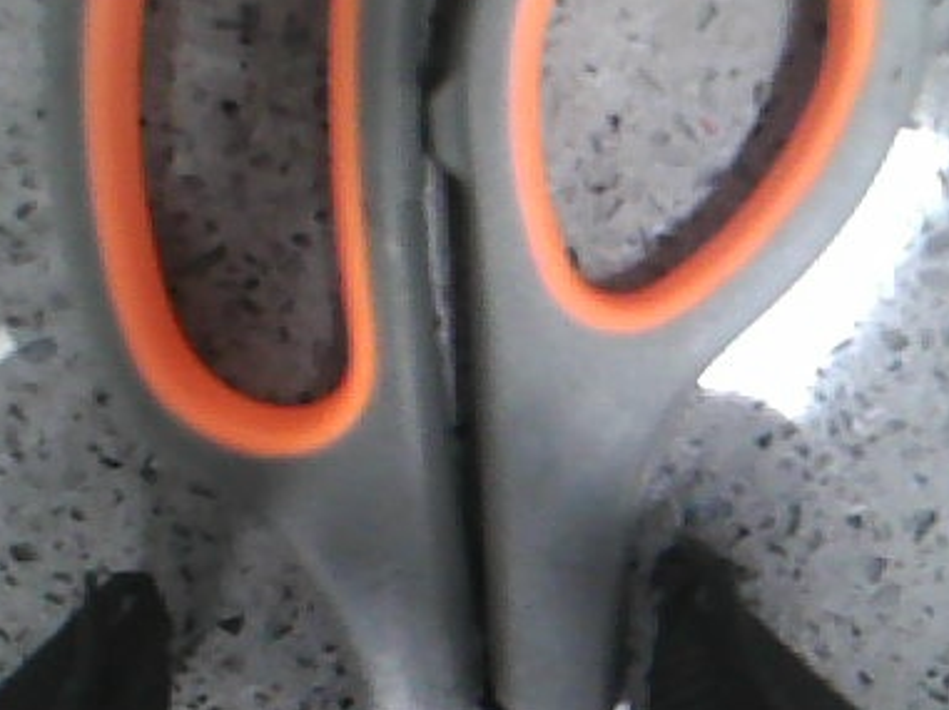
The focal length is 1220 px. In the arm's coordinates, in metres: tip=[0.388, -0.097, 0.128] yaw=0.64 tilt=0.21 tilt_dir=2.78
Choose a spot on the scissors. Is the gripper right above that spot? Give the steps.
Scissors: at (491, 678)
Spot straight below the gripper: (417, 644)
Offset right in the image: about 0.007 m
Offset up in the image: about -0.004 m
Image right, in the arm's axes = (cos(yaw), sin(yaw)) = (cos(0.64), sin(0.64)) = (0.802, 0.597)
Image up, in the arm's axes = (-sin(yaw), cos(yaw)) = (-0.597, 0.802)
Move = offset right * image right + offset up * image up = 0.007 * (0.802, 0.597) + (-0.004) * (-0.597, 0.802) = (0.008, 0.001) m
Target = tip + move = (0.388, -0.097) + (0.008, 0.001) = (0.396, -0.096) m
Distance to move = sqrt(0.008^2 + 0.001^2) = 0.008 m
Lined up (within 0.02 m)? 0.008 < 0.02, so yes
